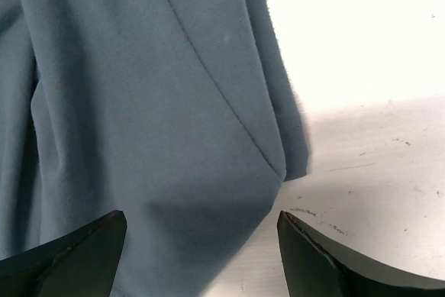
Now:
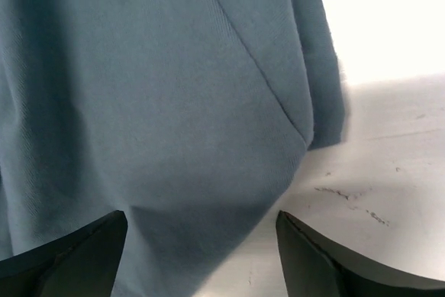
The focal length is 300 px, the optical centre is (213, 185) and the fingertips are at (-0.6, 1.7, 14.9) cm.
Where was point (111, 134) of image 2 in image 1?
[131, 173]
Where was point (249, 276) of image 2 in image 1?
[242, 282]
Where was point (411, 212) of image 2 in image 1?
[363, 224]
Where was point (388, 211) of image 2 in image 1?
[345, 224]
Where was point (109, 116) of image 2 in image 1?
[129, 160]
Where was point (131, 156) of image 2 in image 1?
[147, 190]
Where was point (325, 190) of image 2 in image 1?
[298, 210]
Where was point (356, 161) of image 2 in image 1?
[319, 187]
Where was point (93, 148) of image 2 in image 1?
[113, 184]
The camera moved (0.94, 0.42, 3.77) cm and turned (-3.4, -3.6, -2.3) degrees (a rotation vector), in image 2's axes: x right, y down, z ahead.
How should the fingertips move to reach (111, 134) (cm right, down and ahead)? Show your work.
Match in image 1: (131, 173)
Lens distortion: small
Corrected for the turn = (131, 173) rotated by (3.4, 3.6, 2.3) degrees = (152, 153)
Disparity in x = 152 - 111 = 41 px
Pixels from centre = 152 - 213 = -61 px
Depth = (focal length × move right - pixels from centre × move ahead) / disparity = (300 × 0.94 - (-61) × 3.77) / 41 = (282 - (-229.97)) / 41 = 511.97 / 41 = 12.5 cm
Right of the camera = (x - centre x) × depth / focal length = (111 - 213) × 12.5 / 300 = -4.2 cm
Down from the camera = (y - centre y) × depth / focal length = (134 - 185) × 12.5 / 300 = -2.1 cm
From the fingertips = (right, down, depth) - fingertips = (-4.2, -2.1, 12.5) - (-0.6, 1.7, 14.9) = (-3.6, -3.8, -2.4) cm
Between the fingers? no
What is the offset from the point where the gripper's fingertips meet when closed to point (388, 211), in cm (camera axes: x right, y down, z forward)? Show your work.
Match in image 1: (345, 224)
Lens distortion: small
Corrected for the turn = (345, 224) rotated by (3.4, 3.6, 2.3) degrees = (366, 213)
Disparity in x = 366 - 388 = -22 px
Pixels from centre = 366 - 213 = 153 px
Depth = (focal length × move right - pixels from centre × move ahead) / disparity = (300 × 0.94 - 153 × 3.77) / (-22) = (282 - 576.81) / (-22) = -294.81 / (-22) = 13.4 cm
Right of the camera = (x - centre x) × depth / focal length = (388 - 213) × 13.4 / 300 = 7.8 cm
Down from the camera = (y - centre y) × depth / focal length = (211 - 185) × 13.4 / 300 = 1.2 cm
From the fingertips = (right, down, depth) - fingertips = (7.8, 1.2, 13.4) - (-0.6, 1.7, 14.9) = (8.4, -0.5, -1.5) cm
Between the fingers? no
